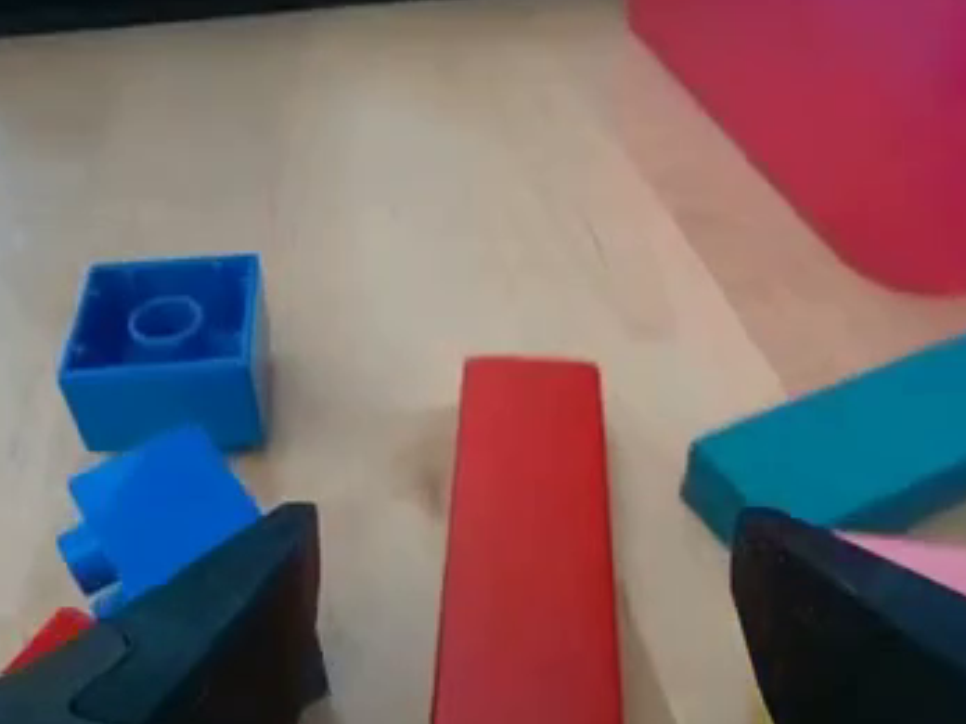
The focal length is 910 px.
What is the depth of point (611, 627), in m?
0.124
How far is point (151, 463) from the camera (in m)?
0.121
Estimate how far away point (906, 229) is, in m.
0.188
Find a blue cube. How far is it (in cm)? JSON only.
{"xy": [162, 355], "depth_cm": 15.6}
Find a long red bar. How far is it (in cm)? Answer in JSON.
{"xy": [524, 577], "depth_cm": 12.9}
